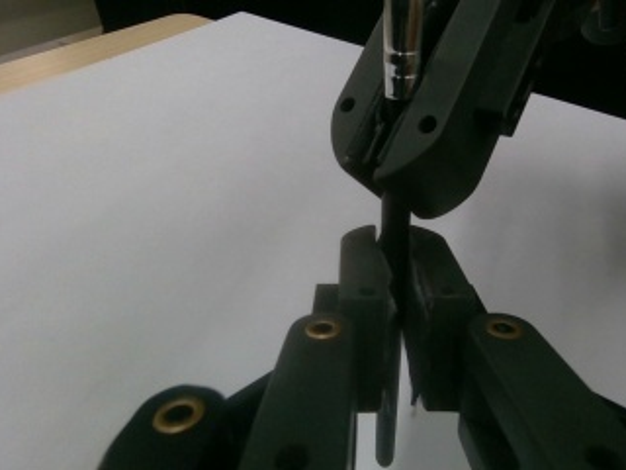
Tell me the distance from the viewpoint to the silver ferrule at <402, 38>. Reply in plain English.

Looking through the camera, the silver ferrule at <402, 38> is about 0.066 m away.

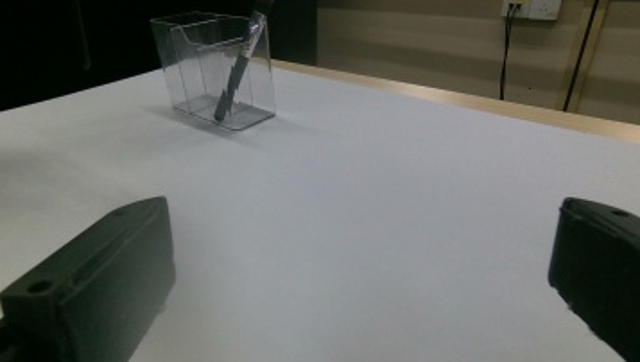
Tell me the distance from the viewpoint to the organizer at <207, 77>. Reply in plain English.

Looking through the camera, the organizer at <207, 77> is about 0.394 m away.

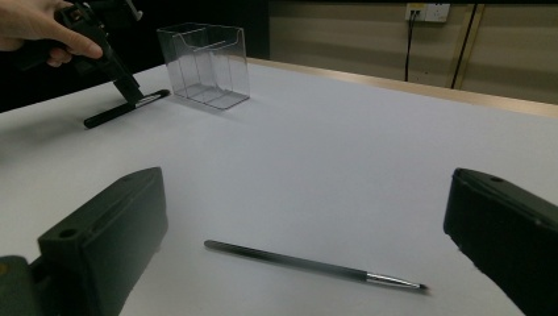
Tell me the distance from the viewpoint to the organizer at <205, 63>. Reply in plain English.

Looking through the camera, the organizer at <205, 63> is about 0.379 m away.

